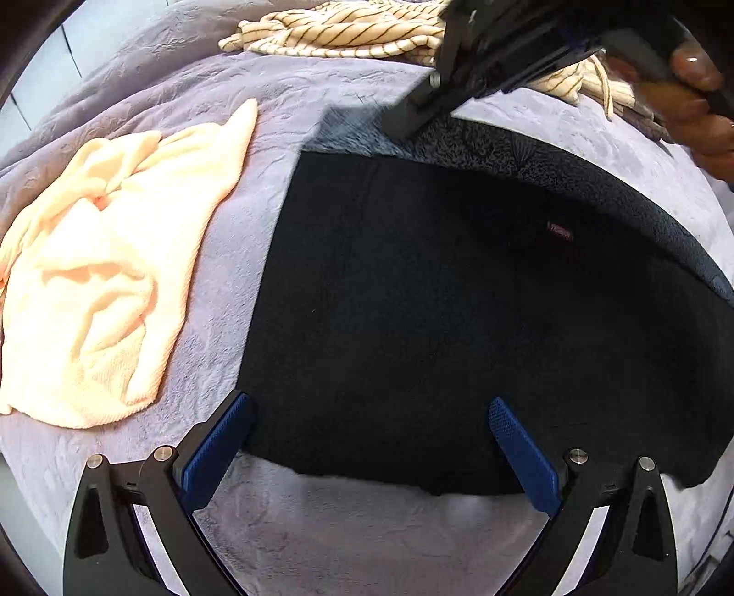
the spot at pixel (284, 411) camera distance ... 11.1 cm.
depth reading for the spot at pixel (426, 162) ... 14.9 cm.
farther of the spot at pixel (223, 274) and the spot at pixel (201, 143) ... The spot at pixel (201, 143).
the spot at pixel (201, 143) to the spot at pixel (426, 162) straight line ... 16.0 cm.
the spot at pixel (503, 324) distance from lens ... 11.6 cm.
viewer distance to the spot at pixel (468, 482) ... 10.0 cm.
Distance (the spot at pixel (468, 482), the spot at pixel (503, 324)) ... 7.2 cm.
